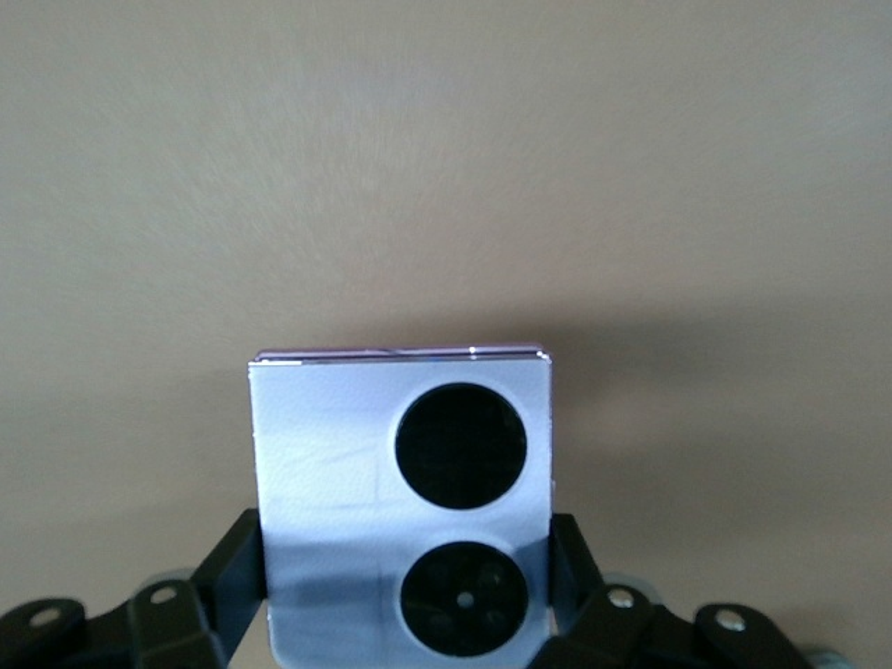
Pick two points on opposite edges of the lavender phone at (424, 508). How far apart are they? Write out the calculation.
Actual span ≈ 7.4 cm
Edges: (261, 512), (551, 505)
Span in pixels = √((551 - 261)² + (512 - 505)²) = 290 px
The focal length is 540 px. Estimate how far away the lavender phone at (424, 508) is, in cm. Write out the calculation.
Distance from the camera = focal length × actual span / span in pixels = 540 × 7.4 / 290 = 13.8 cm
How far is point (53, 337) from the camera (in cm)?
18.7
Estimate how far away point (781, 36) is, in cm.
17.6
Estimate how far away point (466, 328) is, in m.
0.19
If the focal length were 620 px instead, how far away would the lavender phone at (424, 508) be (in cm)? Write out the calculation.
Distance from the camera = focal length × actual span / span in pixels = 620 × 7.4 / 290 = 15.8 cm
